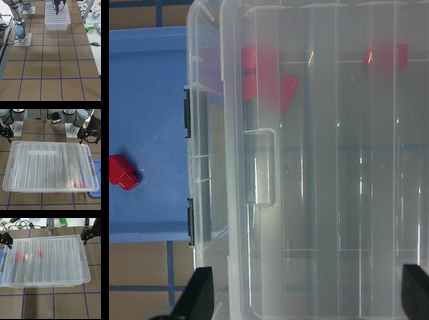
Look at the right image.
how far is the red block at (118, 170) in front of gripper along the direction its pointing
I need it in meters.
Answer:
0.319 m more.
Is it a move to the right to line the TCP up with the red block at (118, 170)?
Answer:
No.
